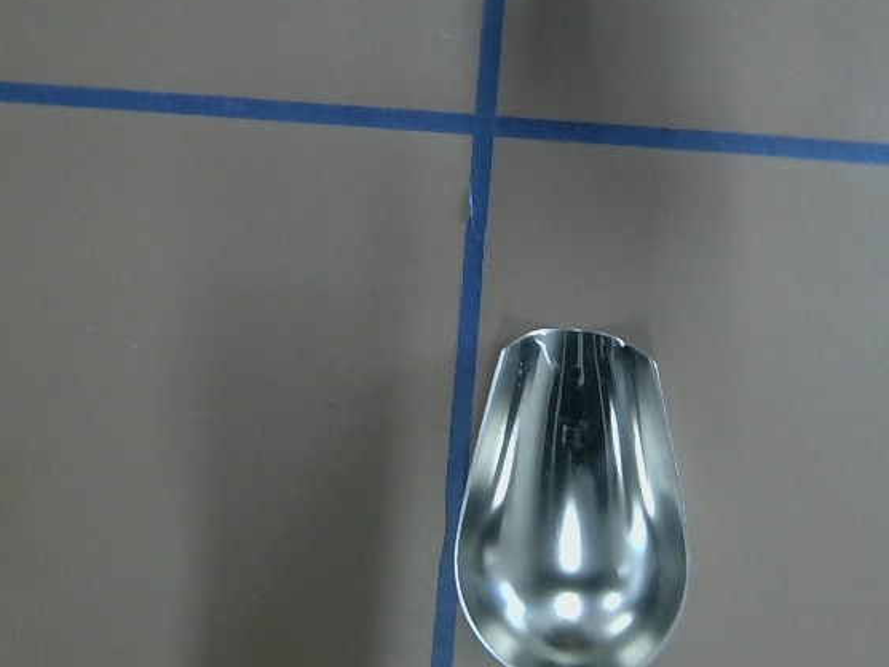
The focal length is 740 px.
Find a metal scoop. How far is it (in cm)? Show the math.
Position in the image: (572, 557)
Endpoints: (460, 517), (683, 517)
Apparent span = 683 - 460 = 223 px
Actual span ≈ 10.0 cm
Depth = focal length * actual span / apparent span = 740 * 10.0 / 223 = 33.2 cm
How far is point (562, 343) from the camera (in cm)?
34.5
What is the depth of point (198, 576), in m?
0.351
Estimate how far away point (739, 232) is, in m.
0.355
